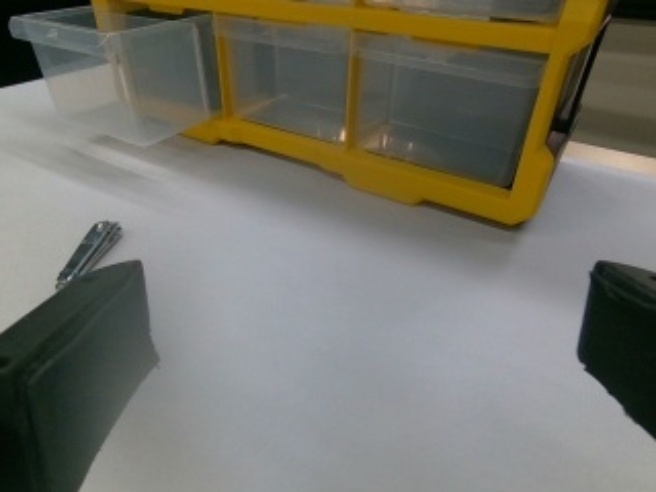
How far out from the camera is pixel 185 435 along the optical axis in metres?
0.168

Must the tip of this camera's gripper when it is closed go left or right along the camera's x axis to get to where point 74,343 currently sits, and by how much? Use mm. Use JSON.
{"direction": "left", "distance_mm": 44}

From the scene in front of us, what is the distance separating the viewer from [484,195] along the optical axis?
0.278m

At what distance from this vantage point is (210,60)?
1.150ft

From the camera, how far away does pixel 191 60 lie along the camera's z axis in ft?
1.104

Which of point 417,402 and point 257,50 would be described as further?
point 257,50

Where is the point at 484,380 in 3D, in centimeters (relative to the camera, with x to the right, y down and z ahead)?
(6.7, 5.8, 19.1)

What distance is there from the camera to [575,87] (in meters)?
0.263

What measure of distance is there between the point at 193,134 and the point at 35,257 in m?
0.180

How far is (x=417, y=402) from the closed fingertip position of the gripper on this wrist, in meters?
0.094

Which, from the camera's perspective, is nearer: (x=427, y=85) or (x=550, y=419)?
(x=550, y=419)

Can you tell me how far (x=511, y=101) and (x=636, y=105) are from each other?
2.855ft

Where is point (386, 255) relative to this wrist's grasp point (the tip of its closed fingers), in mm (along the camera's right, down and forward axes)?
(27, -1, 150)

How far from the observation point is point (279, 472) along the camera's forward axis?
157 millimetres

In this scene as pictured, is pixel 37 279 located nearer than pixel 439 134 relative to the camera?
Yes

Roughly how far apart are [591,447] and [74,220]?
304 millimetres

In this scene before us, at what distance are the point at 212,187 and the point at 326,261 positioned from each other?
0.397 ft

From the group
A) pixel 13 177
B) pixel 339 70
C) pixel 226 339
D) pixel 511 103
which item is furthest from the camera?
pixel 13 177

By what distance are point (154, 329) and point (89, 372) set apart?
0.152 m

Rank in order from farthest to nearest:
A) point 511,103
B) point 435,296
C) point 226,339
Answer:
point 511,103, point 435,296, point 226,339

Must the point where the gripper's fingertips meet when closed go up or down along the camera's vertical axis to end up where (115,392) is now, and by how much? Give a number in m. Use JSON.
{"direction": "down", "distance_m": 0.019}

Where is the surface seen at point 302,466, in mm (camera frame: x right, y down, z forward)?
(-9, 79, 159)

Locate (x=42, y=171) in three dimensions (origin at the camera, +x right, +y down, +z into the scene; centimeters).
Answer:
(-22.2, -5.8, 34.1)

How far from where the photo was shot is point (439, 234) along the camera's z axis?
28.0cm

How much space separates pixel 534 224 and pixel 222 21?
0.265m

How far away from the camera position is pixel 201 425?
0.172 meters

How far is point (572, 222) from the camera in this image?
0.294 metres
